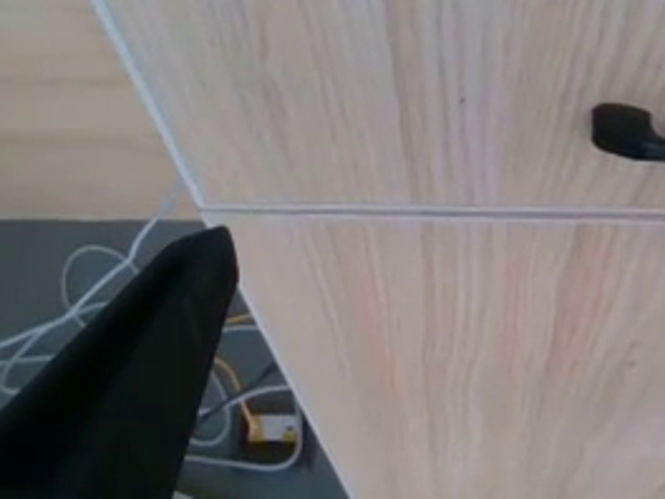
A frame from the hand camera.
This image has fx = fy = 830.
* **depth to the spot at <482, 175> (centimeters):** 32.4
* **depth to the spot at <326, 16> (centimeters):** 26.4
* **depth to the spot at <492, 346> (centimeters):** 46.2
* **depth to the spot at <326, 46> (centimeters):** 27.5
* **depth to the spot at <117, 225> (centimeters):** 117.6
